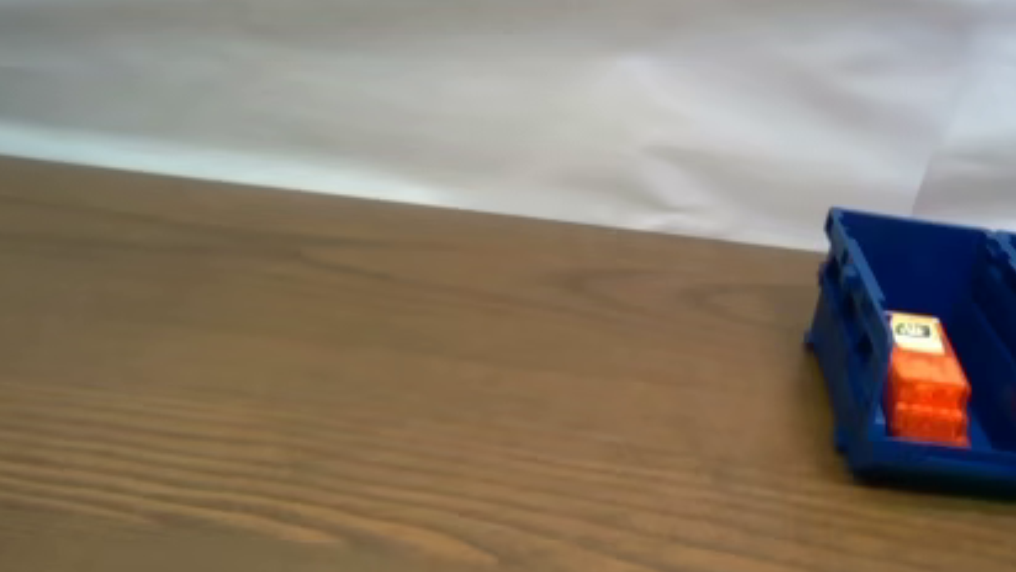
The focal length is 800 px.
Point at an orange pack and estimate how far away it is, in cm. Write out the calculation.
Position in the image: (925, 380)
Edge pixels: (886, 378), (965, 378)
Size in pixels = 965 − 886 = 79 px
Actual size ≈ 3.9 cm
Distance from the camera = focal length × actual size ÷ size in pixels = 800 × 3.9 ÷ 79 = 39.5 cm
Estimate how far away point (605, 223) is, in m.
0.626
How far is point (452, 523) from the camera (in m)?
0.338
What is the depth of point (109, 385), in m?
0.392
